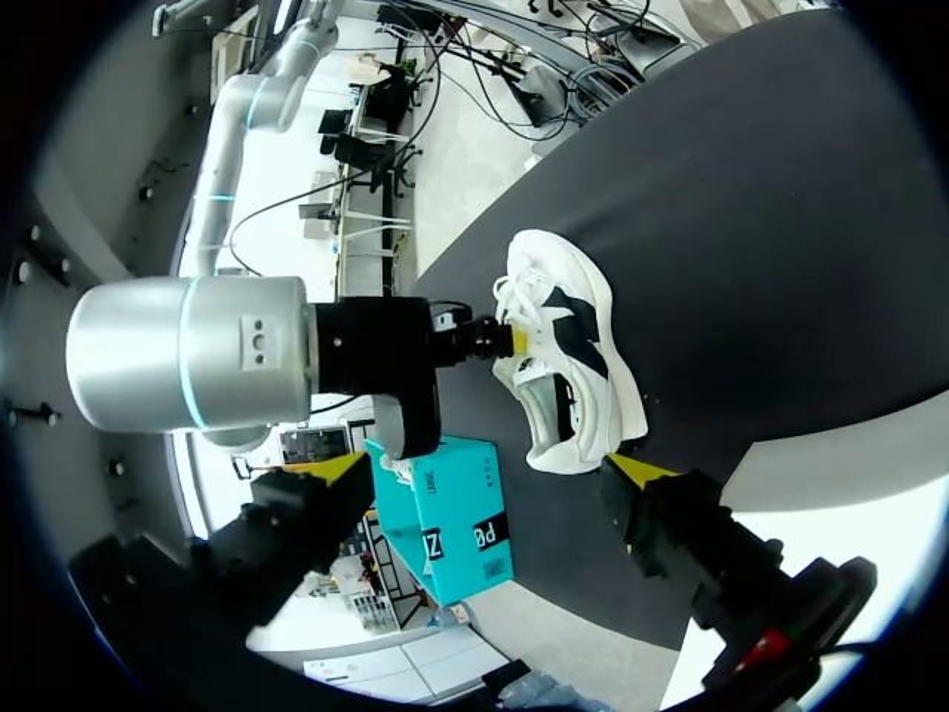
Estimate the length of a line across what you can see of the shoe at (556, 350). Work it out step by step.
True size ≈ 13.0 cm
Edge pixels: (493, 368), (612, 335)
Size in the image = sqrt((612 - 493)^2 + (368 - 335)^2) = 123 px
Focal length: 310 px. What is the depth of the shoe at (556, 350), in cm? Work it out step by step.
Depth = focal length * true size / size in the image = 310 * 13.0 / 123 = 32.8 cm
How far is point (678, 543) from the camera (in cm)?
4.7
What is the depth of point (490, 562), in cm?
46.5
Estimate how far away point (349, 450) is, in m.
2.487
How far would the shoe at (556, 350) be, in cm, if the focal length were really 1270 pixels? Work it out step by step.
Depth = focal length * true size / size in the image = 1270 * 13.0 / 123 = 134.2 cm
